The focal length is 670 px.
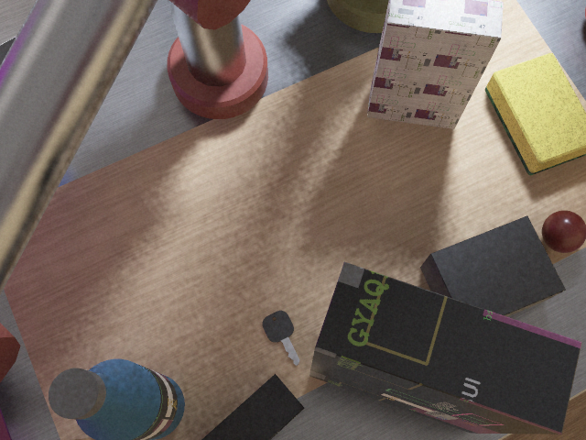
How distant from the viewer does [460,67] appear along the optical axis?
23.55 inches

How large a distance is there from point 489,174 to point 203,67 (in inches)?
12.42

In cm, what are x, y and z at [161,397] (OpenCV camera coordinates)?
(-10.2, 13.8, 52.5)

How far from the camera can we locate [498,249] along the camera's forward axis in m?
0.616

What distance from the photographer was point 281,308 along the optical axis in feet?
2.158

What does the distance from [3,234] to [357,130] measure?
16.13 inches

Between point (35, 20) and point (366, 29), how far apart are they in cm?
42.5

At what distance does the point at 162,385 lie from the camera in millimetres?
542

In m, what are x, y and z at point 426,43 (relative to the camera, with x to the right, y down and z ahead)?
(0.115, -0.152, 0.571)

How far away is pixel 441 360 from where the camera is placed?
1.369 ft

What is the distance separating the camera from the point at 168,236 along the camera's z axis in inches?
26.80

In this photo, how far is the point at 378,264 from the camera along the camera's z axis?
0.670 metres

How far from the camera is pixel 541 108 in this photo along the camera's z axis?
2.237 feet

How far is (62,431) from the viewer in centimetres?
62.5

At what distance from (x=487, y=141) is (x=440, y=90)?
0.104 meters

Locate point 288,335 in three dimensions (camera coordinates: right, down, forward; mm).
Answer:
(-4, 112, 646)

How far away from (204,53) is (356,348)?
1.126 feet
